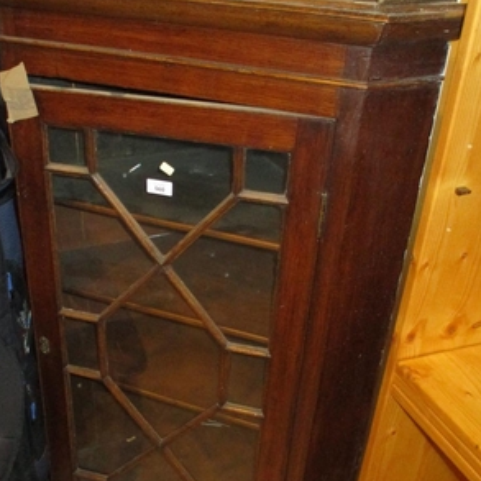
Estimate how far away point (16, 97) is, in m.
1.199
